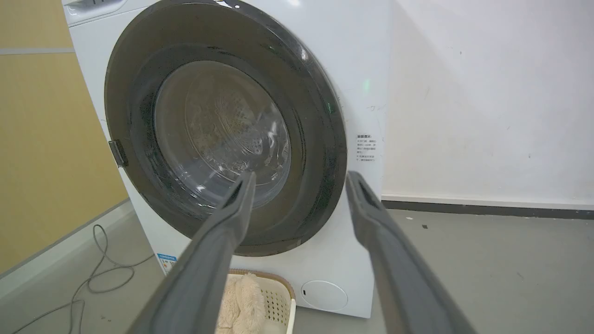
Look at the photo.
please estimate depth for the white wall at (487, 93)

69.9cm

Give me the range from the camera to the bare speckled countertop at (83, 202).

no bare speckled countertop visible

